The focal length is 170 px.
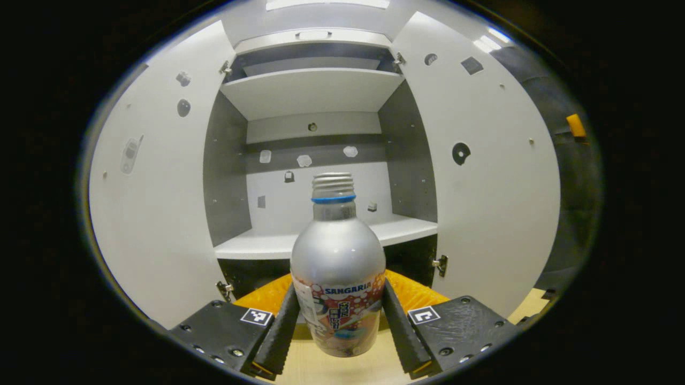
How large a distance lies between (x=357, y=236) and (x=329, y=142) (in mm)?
502

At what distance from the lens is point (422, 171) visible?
361 millimetres

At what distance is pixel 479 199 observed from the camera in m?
0.198

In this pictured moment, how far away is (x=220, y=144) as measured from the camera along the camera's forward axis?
0.320 metres

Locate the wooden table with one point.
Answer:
[342,369]

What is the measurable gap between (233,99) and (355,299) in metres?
0.551

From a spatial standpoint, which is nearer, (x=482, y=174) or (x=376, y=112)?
(x=482, y=174)

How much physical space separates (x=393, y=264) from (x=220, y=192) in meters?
0.527

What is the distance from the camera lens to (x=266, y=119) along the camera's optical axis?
50.3 centimetres

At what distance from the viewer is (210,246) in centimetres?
22.9

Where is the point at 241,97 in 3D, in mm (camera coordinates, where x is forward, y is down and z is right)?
(337, -309, -280)

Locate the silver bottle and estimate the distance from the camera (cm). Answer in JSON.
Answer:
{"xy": [337, 267], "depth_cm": 8.1}

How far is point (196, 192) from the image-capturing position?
215 mm

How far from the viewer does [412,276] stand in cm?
39.0

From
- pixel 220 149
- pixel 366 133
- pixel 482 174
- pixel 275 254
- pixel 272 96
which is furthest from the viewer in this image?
pixel 366 133

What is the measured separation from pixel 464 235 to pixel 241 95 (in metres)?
0.627

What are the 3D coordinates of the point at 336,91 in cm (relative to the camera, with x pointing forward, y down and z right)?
(41.0, -33.9, -1.6)

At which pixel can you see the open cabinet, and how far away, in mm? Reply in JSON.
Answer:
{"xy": [316, 96], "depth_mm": 426}

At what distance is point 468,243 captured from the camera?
21.7 cm

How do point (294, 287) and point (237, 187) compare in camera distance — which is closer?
point (294, 287)
